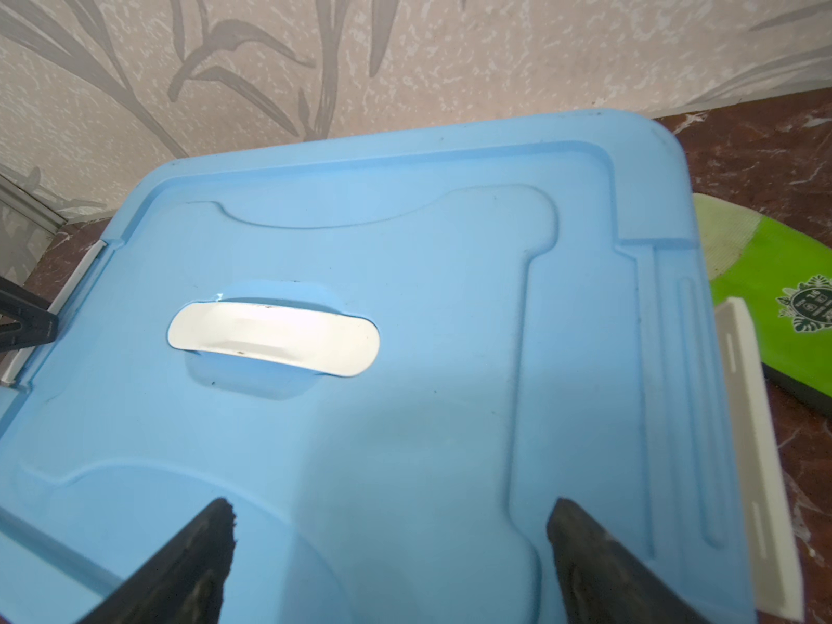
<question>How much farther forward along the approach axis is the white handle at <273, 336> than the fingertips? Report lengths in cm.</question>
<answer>7.3</answer>
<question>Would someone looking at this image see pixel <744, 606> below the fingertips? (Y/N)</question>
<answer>Y.</answer>
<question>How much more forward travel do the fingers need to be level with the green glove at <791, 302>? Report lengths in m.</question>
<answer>0.158</answer>
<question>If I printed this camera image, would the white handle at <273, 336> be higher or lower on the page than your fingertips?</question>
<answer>Higher.</answer>
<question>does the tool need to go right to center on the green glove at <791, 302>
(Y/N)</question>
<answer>Y.</answer>
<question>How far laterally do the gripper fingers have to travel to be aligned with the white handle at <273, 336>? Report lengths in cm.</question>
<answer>4.8 left</answer>
